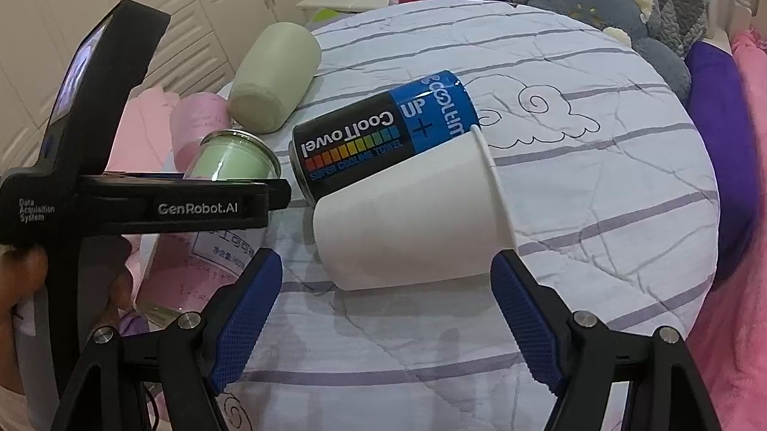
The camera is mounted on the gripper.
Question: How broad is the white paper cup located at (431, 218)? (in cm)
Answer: approx. 5.7 centimeters

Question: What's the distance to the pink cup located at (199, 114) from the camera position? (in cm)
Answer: approx. 26.1 centimeters

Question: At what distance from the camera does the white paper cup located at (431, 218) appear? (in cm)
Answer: approx. 13.2 centimeters

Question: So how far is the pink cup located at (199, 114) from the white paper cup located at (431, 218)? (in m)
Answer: approx. 0.236 meters

